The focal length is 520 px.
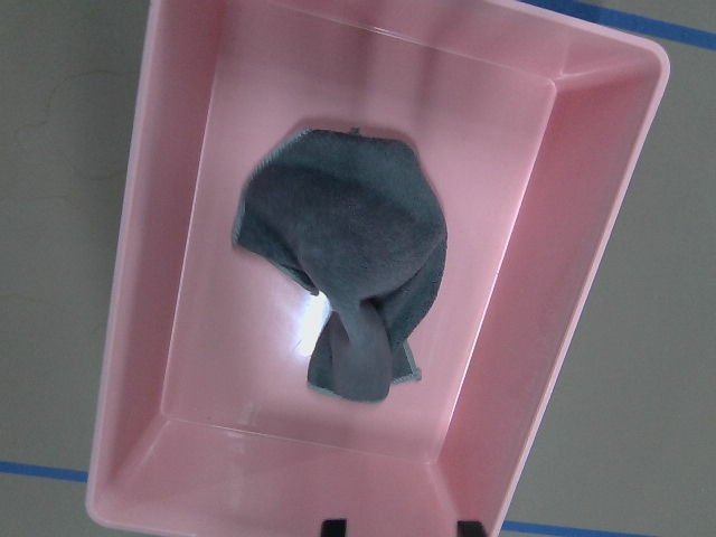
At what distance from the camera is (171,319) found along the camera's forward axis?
369 mm

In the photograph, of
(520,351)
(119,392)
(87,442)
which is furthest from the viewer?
(87,442)

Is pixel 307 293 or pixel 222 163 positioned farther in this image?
pixel 307 293

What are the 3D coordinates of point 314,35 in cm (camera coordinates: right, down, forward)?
(-2.8, -14.7, 32.9)

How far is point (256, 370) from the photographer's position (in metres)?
0.387

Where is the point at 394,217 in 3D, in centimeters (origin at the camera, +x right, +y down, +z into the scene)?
(2.3, -3.2, 33.6)

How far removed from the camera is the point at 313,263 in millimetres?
314

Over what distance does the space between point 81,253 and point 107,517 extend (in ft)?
0.569

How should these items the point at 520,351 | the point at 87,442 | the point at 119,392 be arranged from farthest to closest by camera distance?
the point at 87,442
the point at 520,351
the point at 119,392

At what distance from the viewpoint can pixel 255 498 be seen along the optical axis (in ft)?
1.160

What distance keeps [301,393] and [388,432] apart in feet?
0.252

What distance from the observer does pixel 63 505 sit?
0.411m

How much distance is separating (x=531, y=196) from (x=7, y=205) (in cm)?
35.8

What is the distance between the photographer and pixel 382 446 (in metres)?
0.411

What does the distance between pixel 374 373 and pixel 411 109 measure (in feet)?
0.580

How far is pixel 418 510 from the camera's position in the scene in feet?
1.252

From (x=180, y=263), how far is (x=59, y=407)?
0.153m

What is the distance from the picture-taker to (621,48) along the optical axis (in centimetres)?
25.7

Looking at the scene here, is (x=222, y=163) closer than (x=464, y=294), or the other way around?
(x=222, y=163)

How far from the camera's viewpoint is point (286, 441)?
1.323 ft

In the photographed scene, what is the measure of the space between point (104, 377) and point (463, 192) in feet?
0.823

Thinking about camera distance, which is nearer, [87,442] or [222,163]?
[222,163]

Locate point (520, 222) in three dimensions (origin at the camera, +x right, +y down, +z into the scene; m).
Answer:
(0.114, -0.032, 0.366)
